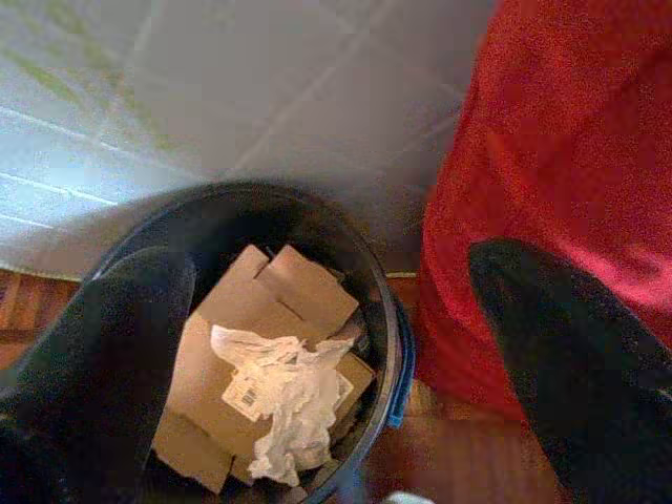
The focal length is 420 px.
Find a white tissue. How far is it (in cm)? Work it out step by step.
Pixel: (297, 382)
Endpoints: (267, 475), (282, 337)
Size in pixels = sqrt((282 - 267)^2 + (475 - 337)^2) = 139 px
Physical size ≈ 14.2 cm
Depth = focal length * physical size / size in pixels = 420 * 14.2 / 139 = 42.9 cm
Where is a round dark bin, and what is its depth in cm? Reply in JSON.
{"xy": [211, 223], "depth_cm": 45.6}
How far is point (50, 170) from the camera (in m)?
0.399
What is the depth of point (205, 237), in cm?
47.1
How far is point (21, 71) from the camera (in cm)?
27.6
